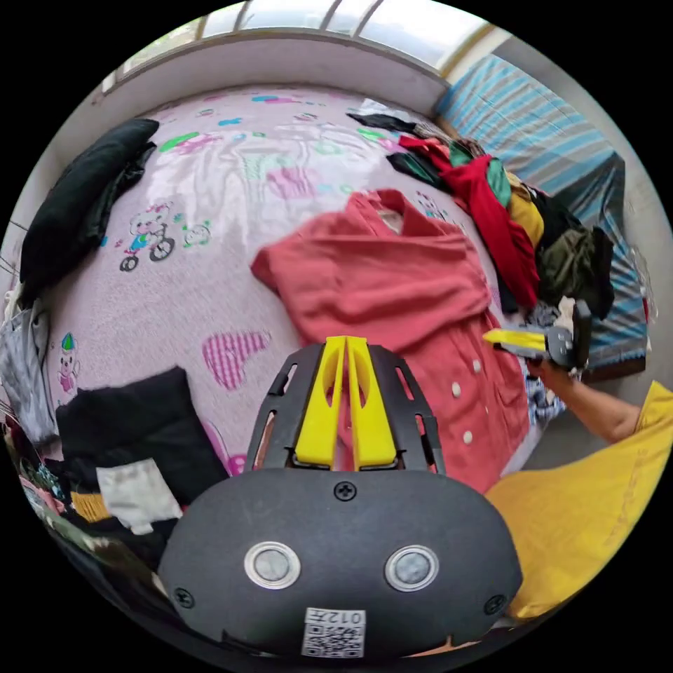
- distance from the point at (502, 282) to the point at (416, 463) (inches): 30.2
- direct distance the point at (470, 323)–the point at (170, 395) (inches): 23.4
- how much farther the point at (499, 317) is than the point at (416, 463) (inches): 17.3
